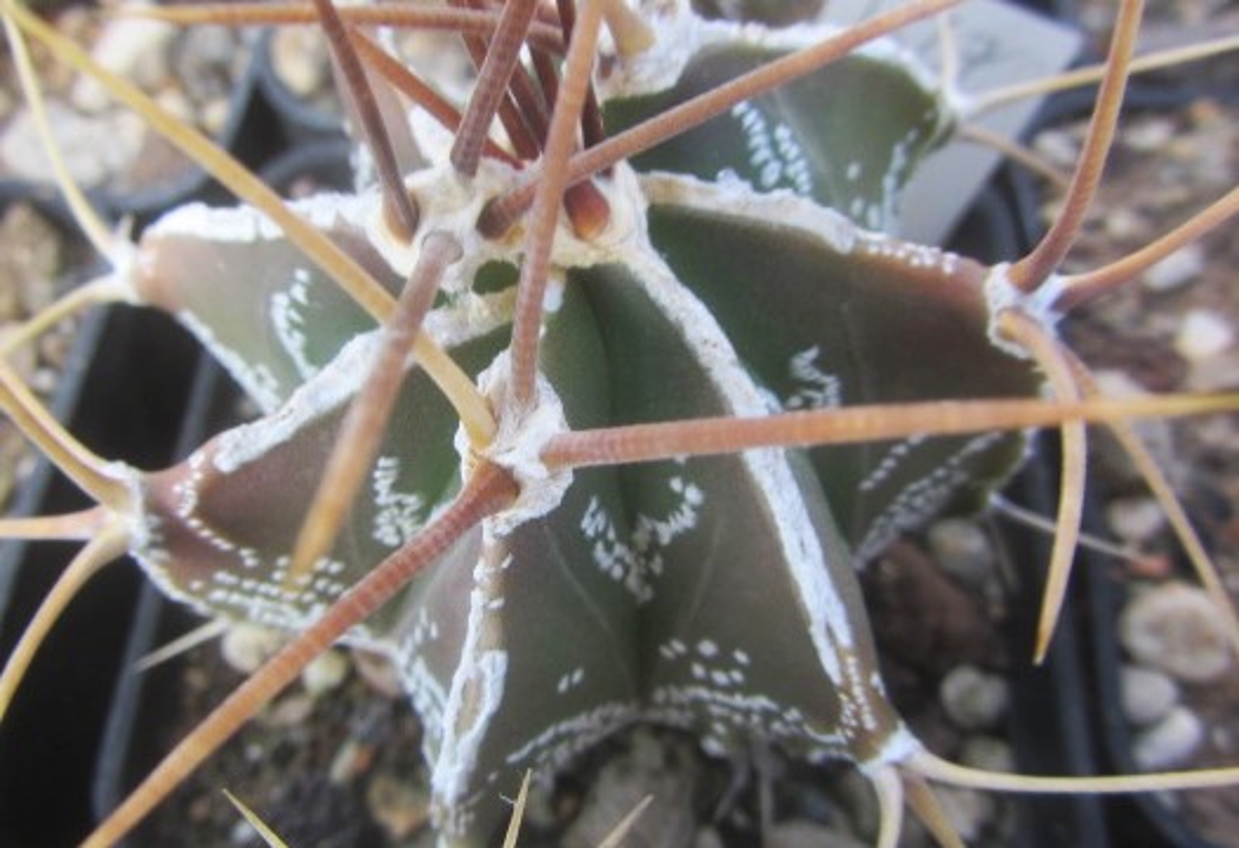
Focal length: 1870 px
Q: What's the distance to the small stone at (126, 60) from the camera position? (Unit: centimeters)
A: That's 18 cm.
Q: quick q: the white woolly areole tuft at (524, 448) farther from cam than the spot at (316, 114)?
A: No
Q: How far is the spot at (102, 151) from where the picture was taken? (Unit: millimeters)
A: Somewhere near 174 mm.
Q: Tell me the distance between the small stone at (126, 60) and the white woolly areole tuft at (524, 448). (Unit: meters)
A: 0.10 m or so.
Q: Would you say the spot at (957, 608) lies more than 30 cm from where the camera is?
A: No
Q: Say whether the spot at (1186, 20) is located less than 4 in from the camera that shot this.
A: No
